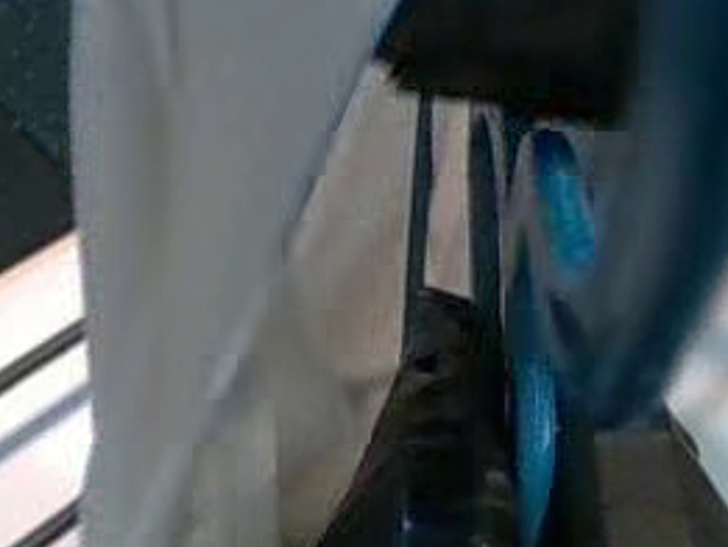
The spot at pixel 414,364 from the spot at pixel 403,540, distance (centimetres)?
1.9cm

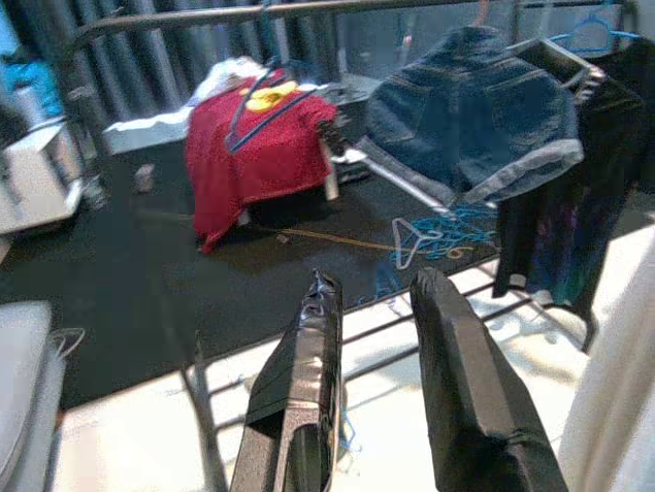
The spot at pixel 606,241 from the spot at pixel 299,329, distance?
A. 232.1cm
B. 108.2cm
B

